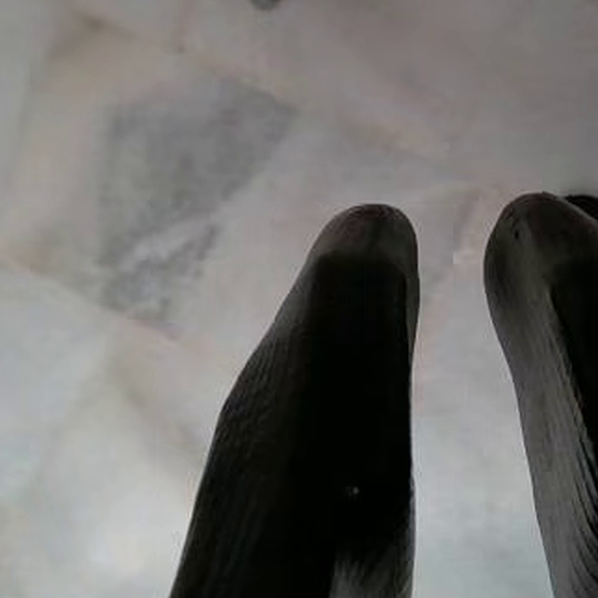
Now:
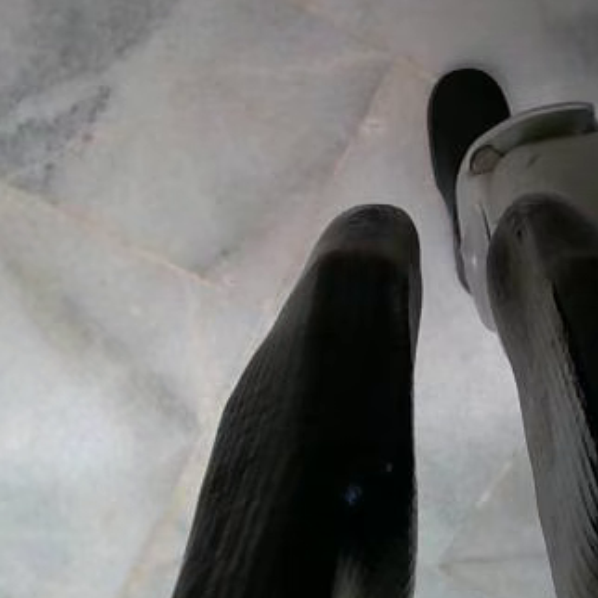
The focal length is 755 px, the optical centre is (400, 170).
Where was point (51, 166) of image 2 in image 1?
[166, 300]
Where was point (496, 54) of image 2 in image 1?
[583, 179]
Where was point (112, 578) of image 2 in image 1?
out of view
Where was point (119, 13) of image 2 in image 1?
[225, 158]
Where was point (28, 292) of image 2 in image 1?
[147, 421]
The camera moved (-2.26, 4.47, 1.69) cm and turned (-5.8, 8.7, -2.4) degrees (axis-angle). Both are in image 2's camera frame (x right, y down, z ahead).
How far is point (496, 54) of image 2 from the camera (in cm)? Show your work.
In image 1: (583, 179)
Lens distortion: small
With the camera's turn undone = (583, 179) rotated by (5.8, -8.7, 2.4) degrees = (466, 108)
Parallax in y = 108 - 54 = 54 px
Pixels from centre = 108 - 170 = -62 px
Depth = (focal length × move down - pixels from centre × move ahead) / parallax = (755 × 4.47 - (-62) × 1.69) / 54 = (3374.85 - (-104.78)) / 54 = 3479.63 / 54 = 64.4 cm
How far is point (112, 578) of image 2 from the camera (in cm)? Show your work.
In image 1: out of view, so can't triangulate
Estimated depth ≈ 68.2 cm
